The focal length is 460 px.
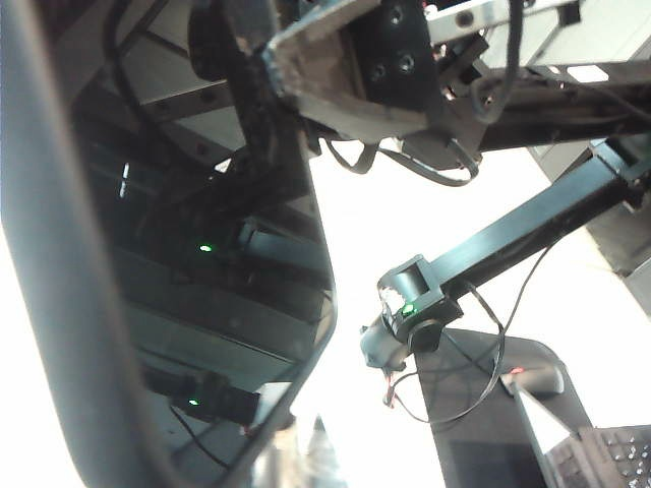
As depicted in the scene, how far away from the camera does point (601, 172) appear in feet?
1.269

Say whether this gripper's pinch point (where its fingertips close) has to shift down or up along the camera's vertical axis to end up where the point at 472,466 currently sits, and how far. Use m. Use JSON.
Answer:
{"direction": "down", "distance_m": 0.213}

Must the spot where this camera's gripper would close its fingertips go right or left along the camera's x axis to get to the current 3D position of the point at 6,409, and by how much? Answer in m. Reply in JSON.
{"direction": "left", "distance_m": 0.239}

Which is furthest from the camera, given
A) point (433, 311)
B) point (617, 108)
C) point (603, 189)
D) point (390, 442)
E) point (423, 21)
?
point (390, 442)

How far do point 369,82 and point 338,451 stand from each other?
16.04 inches

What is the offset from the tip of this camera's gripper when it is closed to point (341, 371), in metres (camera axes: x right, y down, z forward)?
(0.017, 0.111, 0.448)

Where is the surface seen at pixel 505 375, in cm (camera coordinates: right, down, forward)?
(23.4, 17.9, 63.7)

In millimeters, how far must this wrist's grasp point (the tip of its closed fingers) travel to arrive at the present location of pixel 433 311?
395

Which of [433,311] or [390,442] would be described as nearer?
[433,311]

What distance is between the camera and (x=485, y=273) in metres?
0.467

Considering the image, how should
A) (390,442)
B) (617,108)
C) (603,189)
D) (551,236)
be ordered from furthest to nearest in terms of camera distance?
(390,442) → (551,236) → (603,189) → (617,108)

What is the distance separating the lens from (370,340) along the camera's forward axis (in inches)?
21.69

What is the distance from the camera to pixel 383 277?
20.42 inches

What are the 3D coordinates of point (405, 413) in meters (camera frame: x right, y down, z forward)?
(0.083, 0.197, 0.543)

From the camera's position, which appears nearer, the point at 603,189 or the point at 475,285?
the point at 603,189

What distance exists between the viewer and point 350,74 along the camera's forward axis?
0.161 metres

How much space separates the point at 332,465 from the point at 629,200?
0.366 metres

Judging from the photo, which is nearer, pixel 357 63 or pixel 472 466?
pixel 357 63

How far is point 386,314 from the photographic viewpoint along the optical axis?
20.11 inches

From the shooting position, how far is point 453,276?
1.543 feet

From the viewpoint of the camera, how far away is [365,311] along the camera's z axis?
63.3cm

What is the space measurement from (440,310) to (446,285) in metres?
0.027

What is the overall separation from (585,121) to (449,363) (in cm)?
38.1

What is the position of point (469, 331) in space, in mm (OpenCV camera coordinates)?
(194, 125, 665)

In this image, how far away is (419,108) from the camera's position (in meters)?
0.169

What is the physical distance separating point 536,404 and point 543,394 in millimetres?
187
